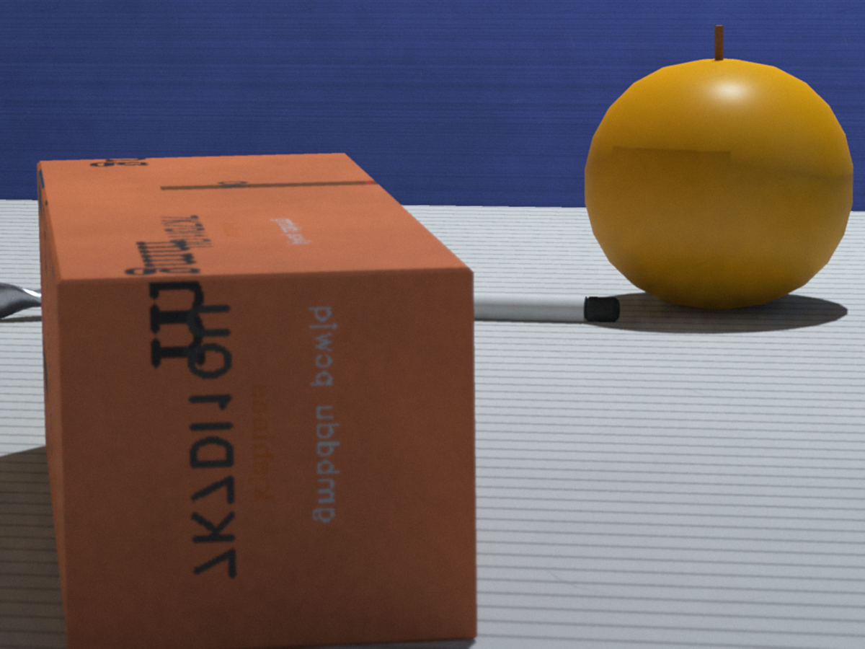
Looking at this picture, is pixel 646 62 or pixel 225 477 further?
pixel 646 62

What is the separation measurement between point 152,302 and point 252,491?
38mm

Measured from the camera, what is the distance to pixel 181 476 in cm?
57.0

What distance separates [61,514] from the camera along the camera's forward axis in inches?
23.30

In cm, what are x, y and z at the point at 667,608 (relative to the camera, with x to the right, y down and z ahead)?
(4.4, 5.3, 60.5)

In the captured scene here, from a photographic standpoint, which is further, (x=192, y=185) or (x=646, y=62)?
(x=646, y=62)

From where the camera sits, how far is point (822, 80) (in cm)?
153.2

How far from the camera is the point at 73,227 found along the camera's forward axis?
634mm

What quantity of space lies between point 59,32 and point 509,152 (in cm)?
23.2

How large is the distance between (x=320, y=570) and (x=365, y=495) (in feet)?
0.051

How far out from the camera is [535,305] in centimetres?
94.3

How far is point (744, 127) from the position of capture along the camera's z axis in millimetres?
928

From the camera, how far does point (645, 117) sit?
937mm

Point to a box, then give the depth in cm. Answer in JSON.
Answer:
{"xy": [254, 407], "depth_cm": 57.0}

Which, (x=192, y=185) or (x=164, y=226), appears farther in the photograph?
(x=192, y=185)

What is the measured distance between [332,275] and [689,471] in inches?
7.14

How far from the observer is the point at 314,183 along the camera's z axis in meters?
0.704

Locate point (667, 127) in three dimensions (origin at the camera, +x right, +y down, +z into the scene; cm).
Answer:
(6.7, -5.6, 93.2)
